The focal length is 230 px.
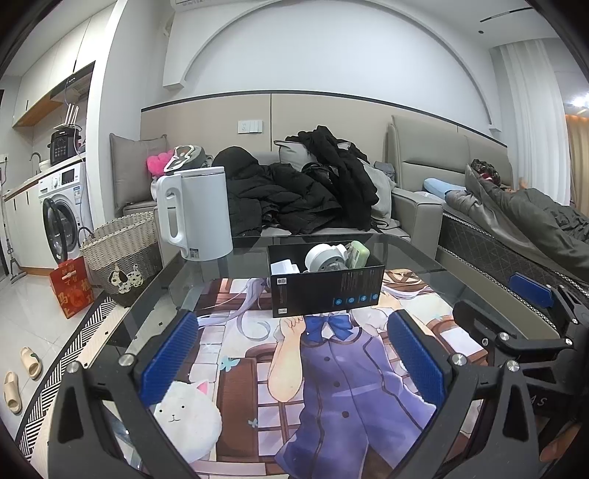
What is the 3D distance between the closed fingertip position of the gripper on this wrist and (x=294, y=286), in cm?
17.8

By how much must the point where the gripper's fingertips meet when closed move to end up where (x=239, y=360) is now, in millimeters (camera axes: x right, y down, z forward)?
(-64, 104, 111)

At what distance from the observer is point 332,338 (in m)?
0.281

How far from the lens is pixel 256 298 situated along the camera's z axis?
0.372 metres

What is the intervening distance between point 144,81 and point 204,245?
5.528 feet

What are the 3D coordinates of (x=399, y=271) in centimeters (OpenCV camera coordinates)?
(23.3, 5.8, 45.5)

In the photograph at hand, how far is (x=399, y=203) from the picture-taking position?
106.5 centimetres

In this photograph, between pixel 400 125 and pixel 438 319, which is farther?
pixel 400 125

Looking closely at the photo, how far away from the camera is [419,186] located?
142.7 centimetres

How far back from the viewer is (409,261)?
506 millimetres

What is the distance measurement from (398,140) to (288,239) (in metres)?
1.277

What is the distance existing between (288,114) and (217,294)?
4.641ft

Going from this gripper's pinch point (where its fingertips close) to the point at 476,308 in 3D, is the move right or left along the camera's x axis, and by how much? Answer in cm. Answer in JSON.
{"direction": "right", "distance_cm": 11.8}

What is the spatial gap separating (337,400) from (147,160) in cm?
151.0

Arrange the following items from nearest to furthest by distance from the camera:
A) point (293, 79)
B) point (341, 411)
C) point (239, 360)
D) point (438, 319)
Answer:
point (341, 411), point (239, 360), point (438, 319), point (293, 79)

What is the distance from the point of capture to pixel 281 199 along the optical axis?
3.426 ft

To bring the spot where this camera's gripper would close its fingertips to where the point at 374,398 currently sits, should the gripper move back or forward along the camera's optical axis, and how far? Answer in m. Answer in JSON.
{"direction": "forward", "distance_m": 0.055}

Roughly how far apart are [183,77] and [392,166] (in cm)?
166.6

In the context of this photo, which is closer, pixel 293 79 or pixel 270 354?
pixel 270 354

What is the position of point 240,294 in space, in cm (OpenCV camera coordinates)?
(-9.2, 8.6, 38.3)

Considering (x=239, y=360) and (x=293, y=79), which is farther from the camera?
(x=293, y=79)

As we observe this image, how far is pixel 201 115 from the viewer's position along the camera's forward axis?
51.92 inches

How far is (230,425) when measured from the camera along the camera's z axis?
0.514ft

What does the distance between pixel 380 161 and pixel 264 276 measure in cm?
148.5

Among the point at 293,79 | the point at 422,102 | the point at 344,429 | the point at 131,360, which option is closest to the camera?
the point at 131,360

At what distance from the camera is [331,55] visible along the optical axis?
1258mm

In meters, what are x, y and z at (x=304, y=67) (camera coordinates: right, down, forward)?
(0.083, -1.300, 1.284)
